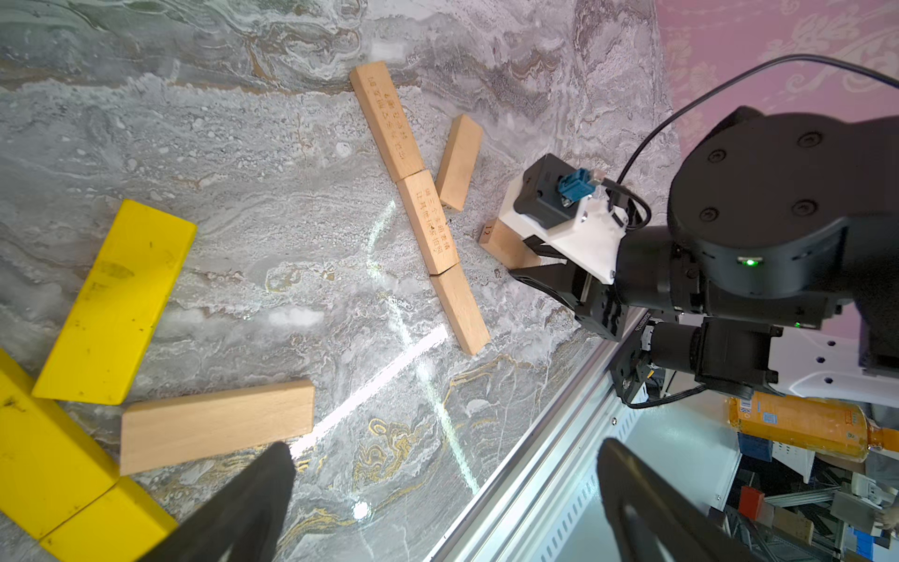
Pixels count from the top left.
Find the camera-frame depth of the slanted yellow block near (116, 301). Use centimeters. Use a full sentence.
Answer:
The distance from the camera to the slanted yellow block near (116, 301) is 15.1 centimeters.
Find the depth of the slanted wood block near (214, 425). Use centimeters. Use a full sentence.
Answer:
The distance from the camera to the slanted wood block near (214, 425) is 17.4 centimeters.
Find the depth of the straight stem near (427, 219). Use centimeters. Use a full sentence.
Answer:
The distance from the camera to the straight stem near (427, 219) is 24.8 centimeters.
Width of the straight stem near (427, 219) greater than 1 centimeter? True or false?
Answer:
true
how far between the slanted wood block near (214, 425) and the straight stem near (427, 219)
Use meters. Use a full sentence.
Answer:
distance from the slanted wood block near (214, 425) to the straight stem near (427, 219) is roughly 0.181 meters
